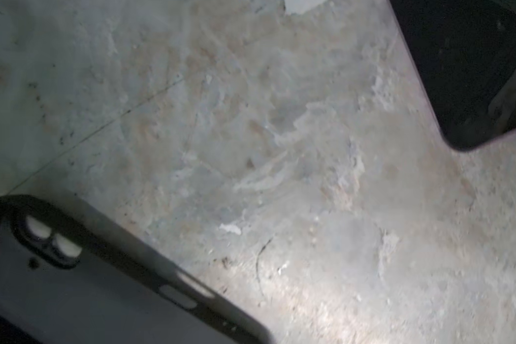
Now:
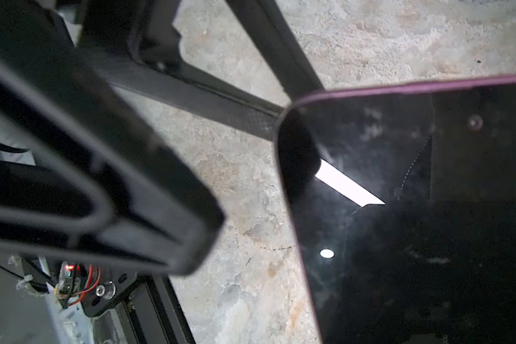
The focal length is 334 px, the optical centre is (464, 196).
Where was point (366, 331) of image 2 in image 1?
moved
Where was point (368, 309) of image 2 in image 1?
moved
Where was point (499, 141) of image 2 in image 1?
moved
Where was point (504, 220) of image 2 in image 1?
moved
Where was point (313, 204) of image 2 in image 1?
moved
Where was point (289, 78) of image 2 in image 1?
moved
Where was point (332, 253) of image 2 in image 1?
moved
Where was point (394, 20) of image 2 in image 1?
out of view
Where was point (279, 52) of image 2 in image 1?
moved
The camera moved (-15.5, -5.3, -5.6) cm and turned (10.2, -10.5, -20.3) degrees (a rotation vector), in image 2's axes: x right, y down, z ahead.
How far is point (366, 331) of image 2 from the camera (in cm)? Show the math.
Same point in image 1: it moved, so can't triangulate
Depth ≈ 8.4 cm
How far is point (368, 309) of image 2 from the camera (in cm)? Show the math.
Same point in image 1: it moved, so can't triangulate
Depth ≈ 8.2 cm
